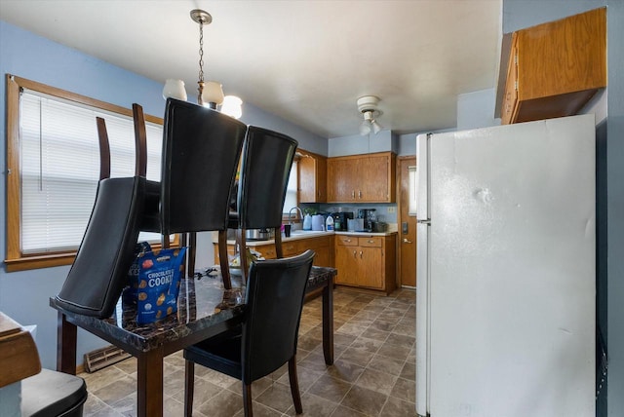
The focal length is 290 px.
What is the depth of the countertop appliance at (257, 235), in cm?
334.1
